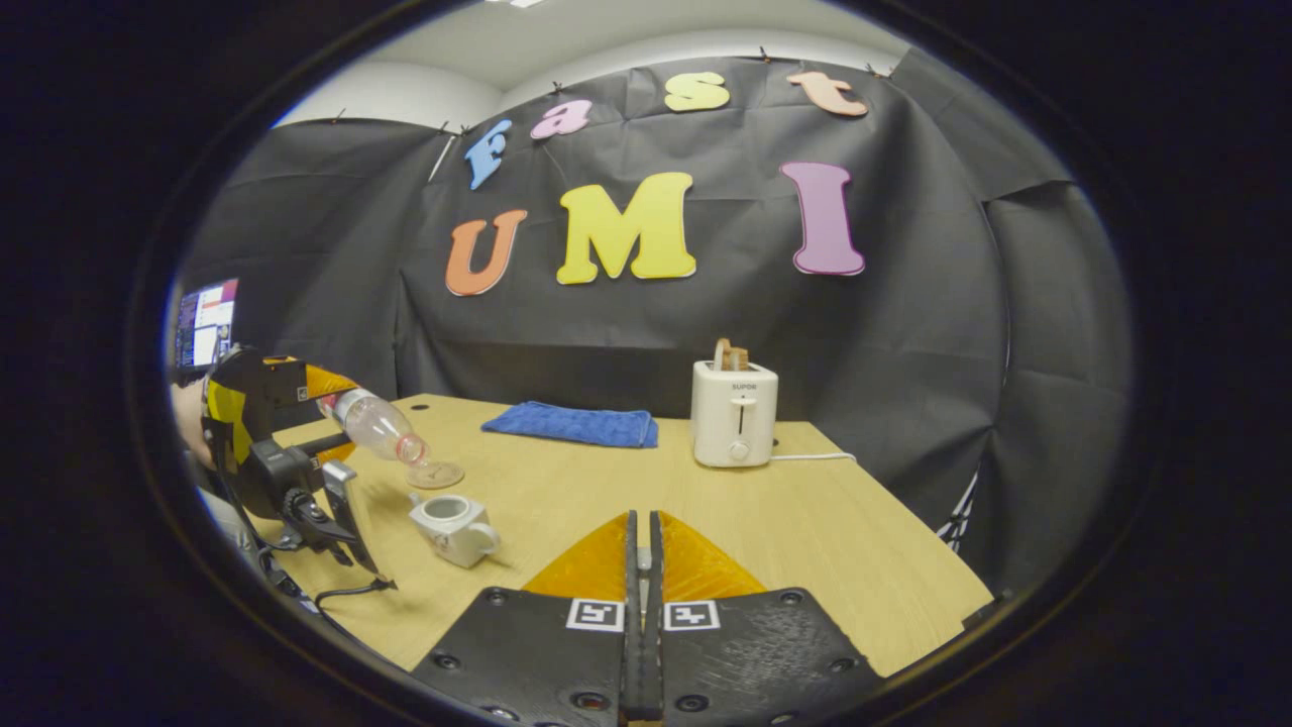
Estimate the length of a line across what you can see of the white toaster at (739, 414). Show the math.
Physical size ≈ 12.9 cm
Edges: (690, 412), (774, 417)
Size in the image = √((774 − 690)² + (417 − 412)²) = 84 px
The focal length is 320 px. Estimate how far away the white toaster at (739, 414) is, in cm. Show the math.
Depth = focal length × physical size / size in the image = 320 × 12.9 / 84 = 49.1 cm
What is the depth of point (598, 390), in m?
0.766
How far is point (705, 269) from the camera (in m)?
0.650
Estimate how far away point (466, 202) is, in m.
0.863
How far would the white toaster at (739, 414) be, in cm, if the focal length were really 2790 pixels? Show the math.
Depth = focal length × physical size / size in the image = 2790 × 12.9 / 84 = 428.5 cm
